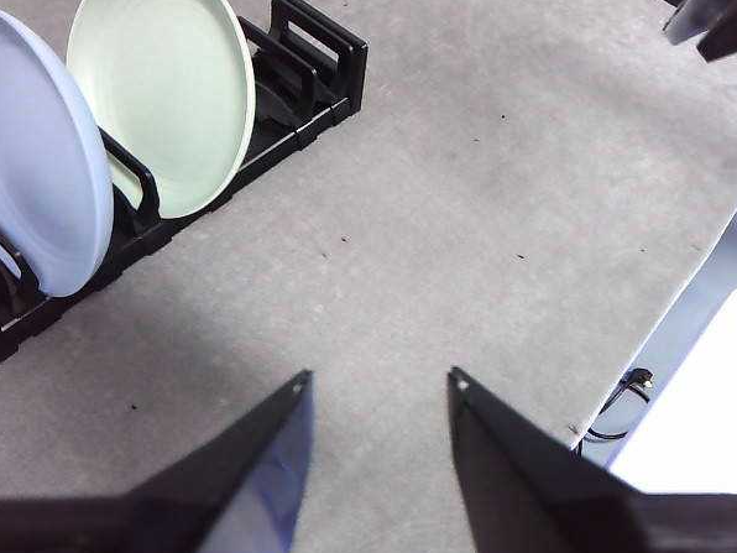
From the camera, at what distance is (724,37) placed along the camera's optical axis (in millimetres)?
226

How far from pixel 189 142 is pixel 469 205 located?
10.24 inches

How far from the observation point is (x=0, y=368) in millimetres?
415

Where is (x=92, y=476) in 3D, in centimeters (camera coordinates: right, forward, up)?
(-18.5, 38.2, -13.4)

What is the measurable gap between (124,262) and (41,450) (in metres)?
0.151

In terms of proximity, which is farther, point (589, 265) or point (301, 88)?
point (301, 88)

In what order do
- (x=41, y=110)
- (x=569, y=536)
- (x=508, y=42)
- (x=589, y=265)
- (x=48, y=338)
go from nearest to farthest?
1. (x=569, y=536)
2. (x=41, y=110)
3. (x=48, y=338)
4. (x=589, y=265)
5. (x=508, y=42)

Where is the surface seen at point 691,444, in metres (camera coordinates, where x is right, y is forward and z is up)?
(0.252, 0.435, -0.131)

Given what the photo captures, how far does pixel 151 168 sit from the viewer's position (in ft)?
1.541

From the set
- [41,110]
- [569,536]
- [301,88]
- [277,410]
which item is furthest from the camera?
[301,88]

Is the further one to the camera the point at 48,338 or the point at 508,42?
the point at 508,42

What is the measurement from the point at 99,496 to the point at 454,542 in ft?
0.784

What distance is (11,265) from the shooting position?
432 mm

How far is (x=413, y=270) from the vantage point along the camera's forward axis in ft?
1.630

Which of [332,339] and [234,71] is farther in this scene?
[332,339]

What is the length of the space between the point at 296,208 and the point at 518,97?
11.87 inches

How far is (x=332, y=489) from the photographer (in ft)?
1.288

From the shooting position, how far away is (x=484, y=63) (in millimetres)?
663

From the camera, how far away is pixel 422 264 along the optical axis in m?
0.502

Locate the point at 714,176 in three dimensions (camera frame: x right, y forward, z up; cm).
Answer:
(37.5, 60.5, 10.9)

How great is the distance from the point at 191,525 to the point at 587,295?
489mm

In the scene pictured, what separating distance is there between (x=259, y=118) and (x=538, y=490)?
1.724 ft

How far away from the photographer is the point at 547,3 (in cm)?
74.6
